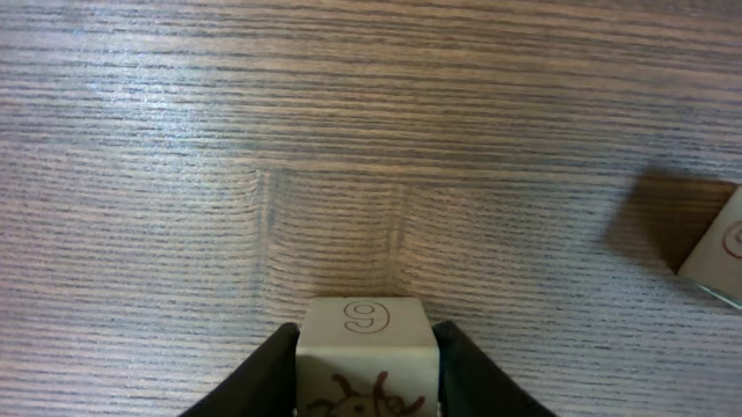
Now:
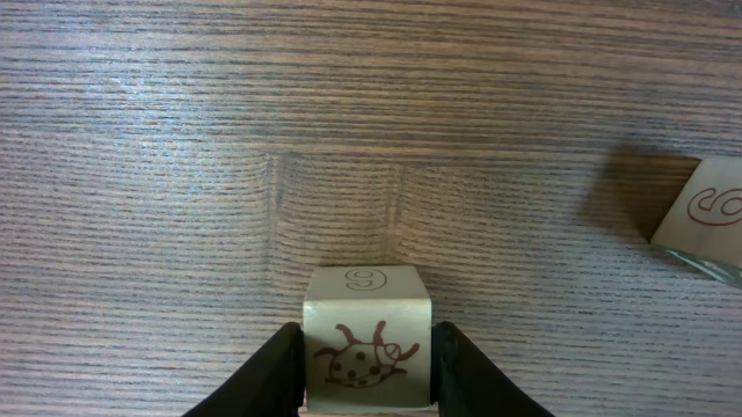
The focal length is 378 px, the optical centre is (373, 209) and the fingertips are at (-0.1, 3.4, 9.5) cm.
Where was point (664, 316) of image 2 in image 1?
[689, 353]
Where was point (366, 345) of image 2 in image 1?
[365, 398]
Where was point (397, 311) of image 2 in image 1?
[400, 360]
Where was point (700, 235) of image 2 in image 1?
[738, 273]
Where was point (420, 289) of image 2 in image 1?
[426, 331]
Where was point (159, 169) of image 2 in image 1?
[139, 185]
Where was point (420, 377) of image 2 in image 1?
out of view
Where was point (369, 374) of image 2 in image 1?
out of view
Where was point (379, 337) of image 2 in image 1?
[380, 389]
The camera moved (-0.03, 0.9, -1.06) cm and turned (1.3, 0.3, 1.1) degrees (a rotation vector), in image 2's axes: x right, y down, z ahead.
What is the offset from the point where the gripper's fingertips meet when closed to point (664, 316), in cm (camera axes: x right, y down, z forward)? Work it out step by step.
Match in image 1: (689, 353)
Lens distortion: small
Corrected for the turn = (689, 353) rotated by (-1.3, -0.3, -1.1) degrees = (691, 356)
Shift in y = 356 − 316 = 40 px
Pixels from centre = 356 − 209 = 147 px
Depth = (focal length × move down − pixels from centre × move ahead) ÷ shift = (378 × 0.9 − 147 × (-1.06)) ÷ 40 = (340.2 − (-155.82)) ÷ 40 = 496.02 ÷ 40 = 12.4 cm
Right of the camera ≈ 9.7 cm
Down from the camera ≈ 3.6 cm
From the fingertips = (right, down, depth) − fingertips = (9.7, 3.6, 12.4) − (-0.1, 3.4, 9.5) = (9.8, 0.2, 2.9) cm
Is that point where the fingertips would close? no
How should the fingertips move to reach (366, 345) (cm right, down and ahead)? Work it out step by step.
Match in image 1: (365, 398)
Lens distortion: small
Corrected for the turn = (365, 398) rotated by (-1.3, -0.3, -1.1) degrees = (367, 409)
Shift in y = 409 − 345 = 64 px
Pixels from centre = 409 − 209 = 200 px
Depth = (focal length × move down − pixels from centre × move ahead) ÷ shift = (378 × 0.9 − 200 × (-1.06)) ÷ 64 = (340.2 − (-212)) ÷ 64 = 552.2 ÷ 64 = 8.6 cm
Right of the camera = (x − centre x) × depth ÷ focal length = (366 − 373) × 8.6 ÷ 378 = -0.2 cm
Down from the camera = (y − centre y) × depth ÷ focal length = (345 − 209) × 8.6 ÷ 378 = 3.1 cm
From the fingertips = (right, down, depth) − fingertips = (-0.2, 3.1, 8.6) − (-0.1, 3.4, 9.5) = (-0.1, -0.3, -0.9) cm
Is that point where the fingertips would close? yes
